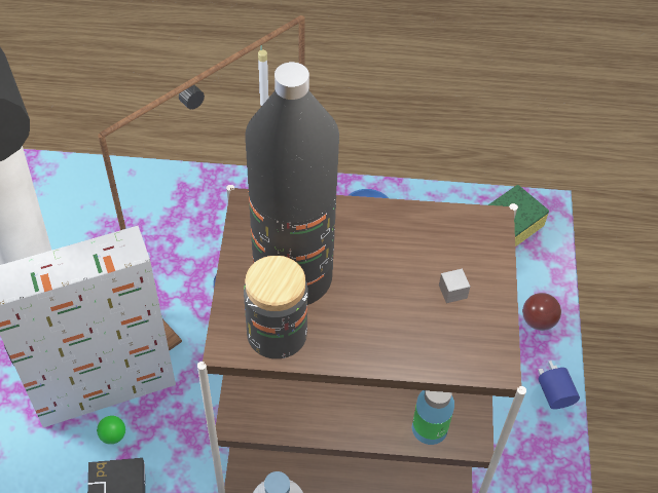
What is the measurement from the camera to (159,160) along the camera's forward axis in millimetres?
1734

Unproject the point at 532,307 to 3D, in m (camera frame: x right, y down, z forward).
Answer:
(0.300, 0.090, 1.523)

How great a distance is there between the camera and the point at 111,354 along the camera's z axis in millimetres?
1358

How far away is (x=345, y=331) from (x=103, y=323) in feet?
1.183

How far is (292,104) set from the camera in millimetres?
898

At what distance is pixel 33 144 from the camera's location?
2.851 m

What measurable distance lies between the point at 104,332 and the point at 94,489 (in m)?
0.223

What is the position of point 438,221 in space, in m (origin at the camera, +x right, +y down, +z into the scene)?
(0.127, -0.029, 1.190)

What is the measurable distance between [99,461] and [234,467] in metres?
0.185

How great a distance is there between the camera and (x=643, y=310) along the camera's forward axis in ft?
8.462

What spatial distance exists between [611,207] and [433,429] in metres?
1.727

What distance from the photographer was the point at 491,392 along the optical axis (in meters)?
1.074

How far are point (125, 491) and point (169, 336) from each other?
0.253 meters

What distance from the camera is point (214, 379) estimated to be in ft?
4.900

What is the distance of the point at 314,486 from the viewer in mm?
1384

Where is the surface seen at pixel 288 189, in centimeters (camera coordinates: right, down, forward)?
(-3.8, -5.3, 94.9)

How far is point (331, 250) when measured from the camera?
1.076 m
